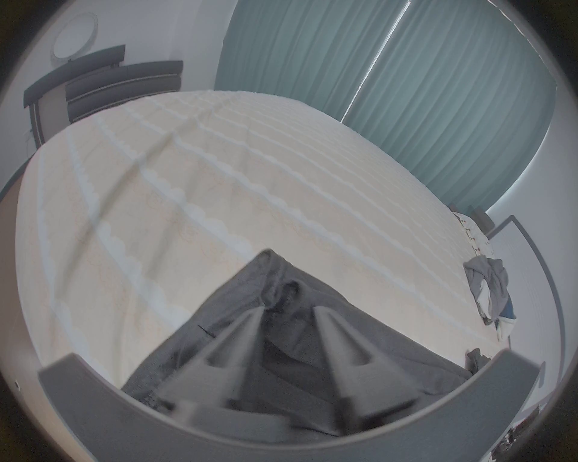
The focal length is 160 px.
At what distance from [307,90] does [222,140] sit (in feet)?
4.863

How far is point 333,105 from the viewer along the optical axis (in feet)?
3.683

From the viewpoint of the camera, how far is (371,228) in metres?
0.228

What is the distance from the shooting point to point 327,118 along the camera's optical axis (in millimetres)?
825

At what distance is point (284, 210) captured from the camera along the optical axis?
18.1 centimetres

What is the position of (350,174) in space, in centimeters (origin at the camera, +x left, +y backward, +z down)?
(-14.0, -32.9, -13.0)

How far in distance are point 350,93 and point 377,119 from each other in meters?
0.319

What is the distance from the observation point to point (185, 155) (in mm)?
174

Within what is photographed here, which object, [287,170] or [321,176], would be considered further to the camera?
[321,176]

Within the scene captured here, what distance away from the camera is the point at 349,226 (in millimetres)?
209

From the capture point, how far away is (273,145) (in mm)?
274

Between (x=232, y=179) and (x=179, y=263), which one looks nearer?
(x=179, y=263)

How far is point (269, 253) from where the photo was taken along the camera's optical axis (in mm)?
135

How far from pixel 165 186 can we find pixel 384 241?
0.304m

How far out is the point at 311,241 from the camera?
0.169 metres

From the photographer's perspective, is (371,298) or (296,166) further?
(296,166)

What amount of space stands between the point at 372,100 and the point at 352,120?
24.2 cm

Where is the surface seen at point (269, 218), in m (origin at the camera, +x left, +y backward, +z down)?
(0.020, -0.166, -0.014)

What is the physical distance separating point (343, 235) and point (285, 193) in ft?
0.305

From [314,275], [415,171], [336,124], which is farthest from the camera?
[415,171]

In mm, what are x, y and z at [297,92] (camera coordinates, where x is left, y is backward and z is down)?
(-80, -1169, -1314)

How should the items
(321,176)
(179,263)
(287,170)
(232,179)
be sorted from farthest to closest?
(321,176) → (287,170) → (232,179) → (179,263)

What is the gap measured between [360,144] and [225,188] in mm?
731
